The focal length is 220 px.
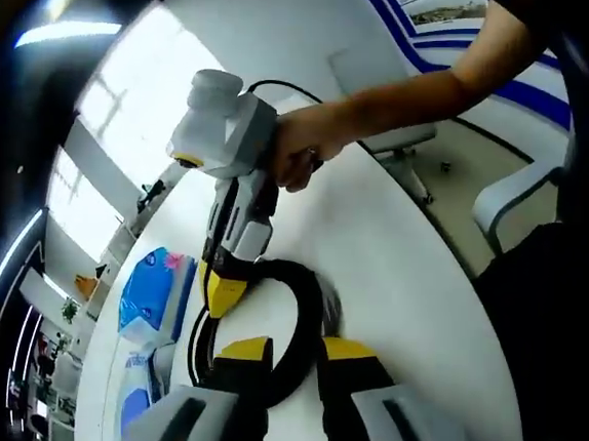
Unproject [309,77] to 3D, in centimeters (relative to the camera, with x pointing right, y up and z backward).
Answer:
(13.1, 135.6, -171.7)

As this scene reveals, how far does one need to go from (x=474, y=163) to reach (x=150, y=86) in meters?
3.043

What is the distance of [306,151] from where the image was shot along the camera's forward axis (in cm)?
18.4

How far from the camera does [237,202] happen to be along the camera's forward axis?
16.3cm

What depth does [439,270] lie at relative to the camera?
0.359ft

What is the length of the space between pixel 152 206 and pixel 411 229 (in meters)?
2.583

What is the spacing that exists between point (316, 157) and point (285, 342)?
158 millimetres

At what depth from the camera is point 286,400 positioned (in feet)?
0.330

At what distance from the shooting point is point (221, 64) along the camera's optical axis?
158.2cm

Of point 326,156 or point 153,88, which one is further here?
point 153,88

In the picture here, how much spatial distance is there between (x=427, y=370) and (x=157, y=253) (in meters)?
0.331

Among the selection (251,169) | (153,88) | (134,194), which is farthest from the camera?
(134,194)

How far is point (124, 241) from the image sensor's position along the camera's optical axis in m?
2.093

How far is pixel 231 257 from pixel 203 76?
14.0 centimetres

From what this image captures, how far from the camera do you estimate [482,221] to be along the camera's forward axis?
269 mm

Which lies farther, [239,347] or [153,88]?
[153,88]

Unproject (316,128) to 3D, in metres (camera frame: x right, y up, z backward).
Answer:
(0.018, 0.079, -0.173)

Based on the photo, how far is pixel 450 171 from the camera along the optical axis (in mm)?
1127

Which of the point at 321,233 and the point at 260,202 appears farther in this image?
the point at 321,233

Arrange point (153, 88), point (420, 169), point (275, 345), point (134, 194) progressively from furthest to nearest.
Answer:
point (134, 194) → point (153, 88) → point (420, 169) → point (275, 345)

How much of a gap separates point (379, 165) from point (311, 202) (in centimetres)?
8.7

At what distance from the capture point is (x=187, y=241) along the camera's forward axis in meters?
0.408

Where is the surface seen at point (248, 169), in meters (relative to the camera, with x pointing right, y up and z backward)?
(-0.034, 0.038, -0.158)
